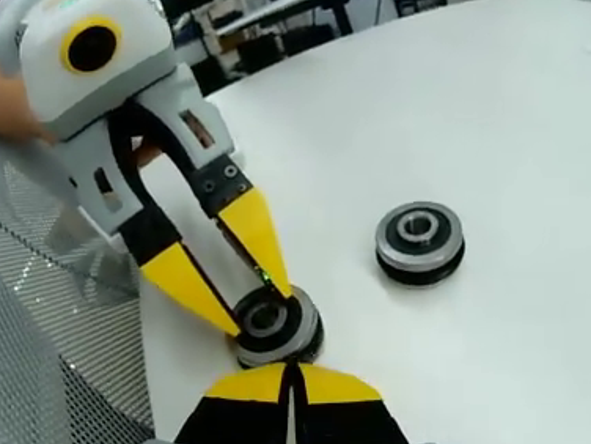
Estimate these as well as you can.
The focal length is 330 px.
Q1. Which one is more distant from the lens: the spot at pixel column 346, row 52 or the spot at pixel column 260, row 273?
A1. the spot at pixel column 346, row 52

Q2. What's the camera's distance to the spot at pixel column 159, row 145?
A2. 16.6 centimetres

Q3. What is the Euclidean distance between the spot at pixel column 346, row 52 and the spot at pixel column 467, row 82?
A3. 26.9 centimetres

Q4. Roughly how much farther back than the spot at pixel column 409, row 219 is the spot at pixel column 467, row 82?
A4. 13.6 centimetres

